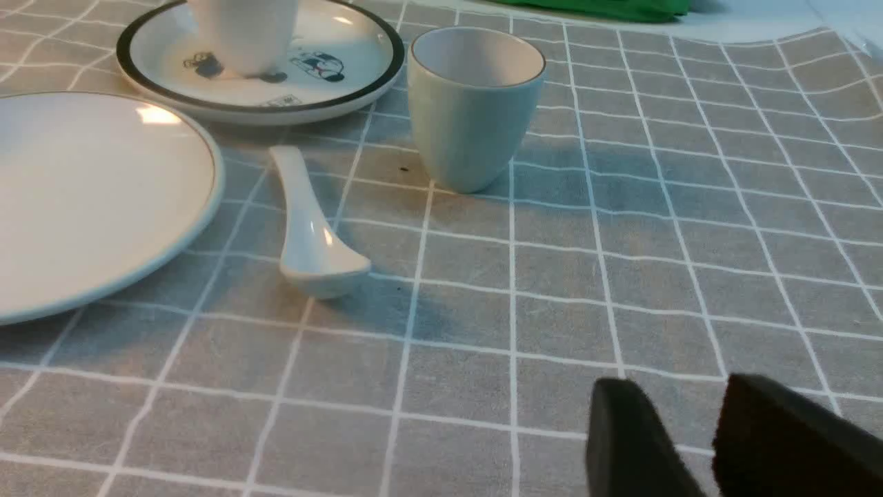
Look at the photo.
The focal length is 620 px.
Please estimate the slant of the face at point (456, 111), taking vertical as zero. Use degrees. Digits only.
11
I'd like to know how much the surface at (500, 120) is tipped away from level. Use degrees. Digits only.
80
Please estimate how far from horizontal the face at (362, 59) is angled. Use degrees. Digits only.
17
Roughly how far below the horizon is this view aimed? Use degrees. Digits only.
42
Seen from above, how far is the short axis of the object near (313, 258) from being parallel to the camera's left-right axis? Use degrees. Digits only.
30
